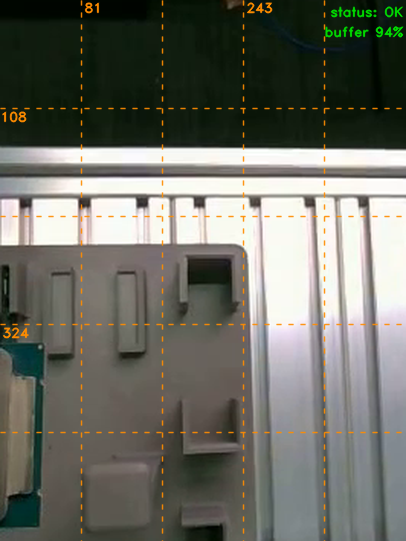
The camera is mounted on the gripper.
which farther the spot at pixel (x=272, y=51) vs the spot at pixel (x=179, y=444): spot at pixel (x=272, y=51)
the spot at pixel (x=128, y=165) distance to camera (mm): 440
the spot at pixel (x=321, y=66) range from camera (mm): 1377
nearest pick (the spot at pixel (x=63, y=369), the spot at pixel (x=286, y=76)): spot at pixel (x=63, y=369)
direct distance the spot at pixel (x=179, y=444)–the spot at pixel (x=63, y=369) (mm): 91
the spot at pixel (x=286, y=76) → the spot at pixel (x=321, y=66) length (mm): 84
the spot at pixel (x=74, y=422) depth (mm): 396
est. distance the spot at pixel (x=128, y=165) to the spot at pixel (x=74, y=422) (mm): 181
